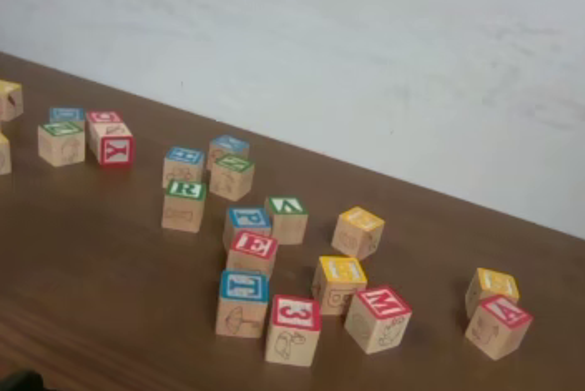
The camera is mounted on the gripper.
Prompt: Width of the block near (294, 330) greater than 1.3cm? (Y/N)
Response: Y.

Prompt: What's the depth to the block near (294, 330)? In cm, please.
Response: 32.8cm.

